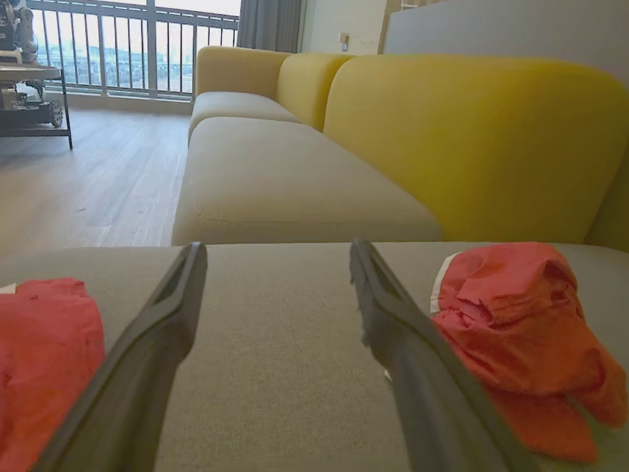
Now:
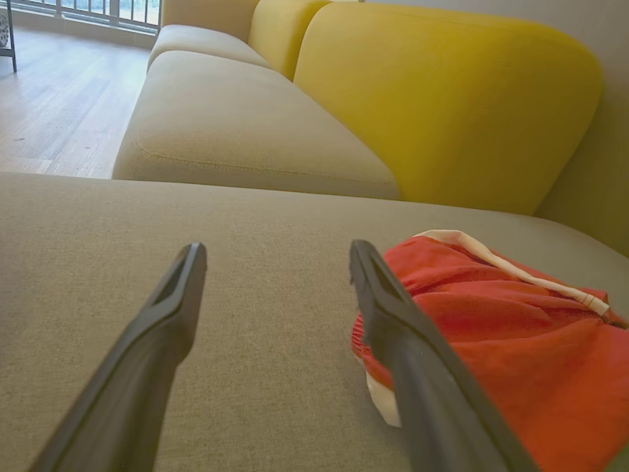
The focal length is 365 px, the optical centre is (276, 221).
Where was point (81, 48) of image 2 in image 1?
[126, 121]
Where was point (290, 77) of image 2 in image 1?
[320, 129]
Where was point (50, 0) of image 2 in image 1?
[96, 80]
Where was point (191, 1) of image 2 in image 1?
[223, 70]
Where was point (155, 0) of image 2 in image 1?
[188, 70]
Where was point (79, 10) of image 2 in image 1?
[122, 87]
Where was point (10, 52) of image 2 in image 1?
[66, 132]
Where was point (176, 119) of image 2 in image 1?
[225, 184]
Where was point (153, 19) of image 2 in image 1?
[188, 87]
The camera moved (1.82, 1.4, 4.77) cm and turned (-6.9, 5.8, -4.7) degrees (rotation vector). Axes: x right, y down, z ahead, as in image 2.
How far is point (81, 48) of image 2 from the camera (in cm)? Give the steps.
Same point in image 1: (126, 121)
Lens distortion: small
With the camera's turn undone = (126, 121) rotated by (6.9, -5.8, 4.7) degrees = (84, 51)
Disparity in x = 84 − 81 = 3 px, too small to triangulate
Depth ≈ 278.6 cm
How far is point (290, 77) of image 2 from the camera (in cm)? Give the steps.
Same point in image 1: (320, 129)
Lens distortion: small
With the camera's turn undone = (320, 129) rotated by (6.9, -5.8, 4.7) degrees = (293, 84)
Disparity in y = 84 − 77 = 7 px, too small to triangulate
Depth ≈ 169.9 cm
